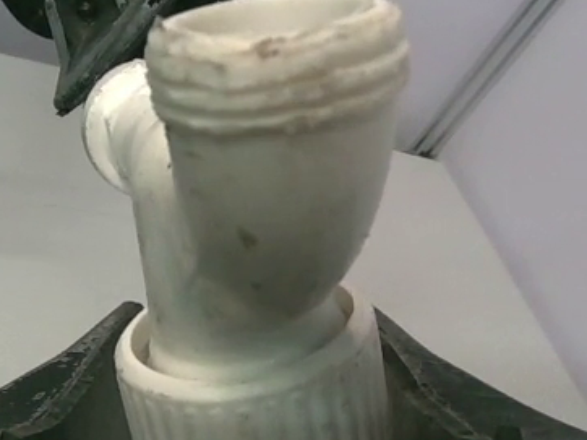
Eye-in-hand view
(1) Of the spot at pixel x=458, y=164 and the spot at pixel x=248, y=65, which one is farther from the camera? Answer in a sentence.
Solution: Between the spot at pixel x=248, y=65 and the spot at pixel x=458, y=164, the greater distance from the camera belongs to the spot at pixel x=458, y=164.
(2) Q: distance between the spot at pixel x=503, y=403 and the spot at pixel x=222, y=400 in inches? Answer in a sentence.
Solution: The vector from the spot at pixel x=503, y=403 to the spot at pixel x=222, y=400 has a length of 1.6 inches.
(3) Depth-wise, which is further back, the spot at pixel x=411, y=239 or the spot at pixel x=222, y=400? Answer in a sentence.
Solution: Of the spot at pixel x=411, y=239 and the spot at pixel x=222, y=400, the camera is farther from the spot at pixel x=411, y=239.
